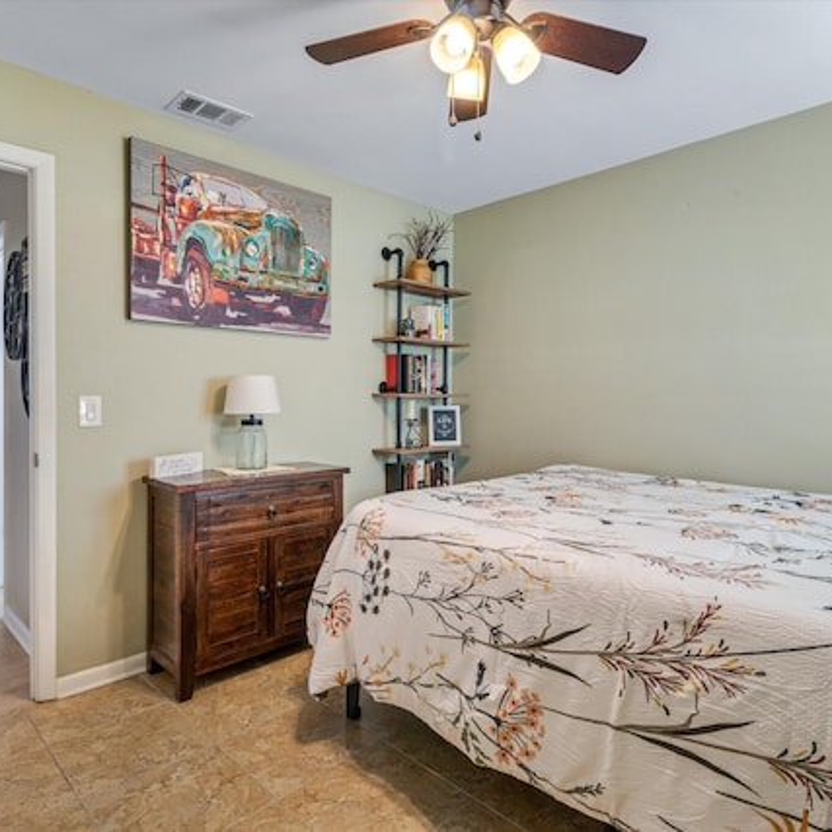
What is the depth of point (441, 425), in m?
3.73
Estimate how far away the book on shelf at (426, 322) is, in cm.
364.8
